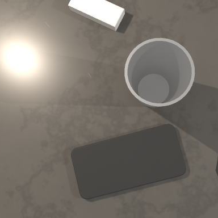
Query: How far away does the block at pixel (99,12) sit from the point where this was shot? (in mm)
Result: approx. 372 millimeters
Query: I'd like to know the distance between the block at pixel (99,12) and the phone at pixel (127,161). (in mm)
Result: approx. 206 millimeters
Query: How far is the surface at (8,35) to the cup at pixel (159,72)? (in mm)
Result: approx. 226 millimeters
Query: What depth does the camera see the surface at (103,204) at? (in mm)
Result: approx. 361 millimeters
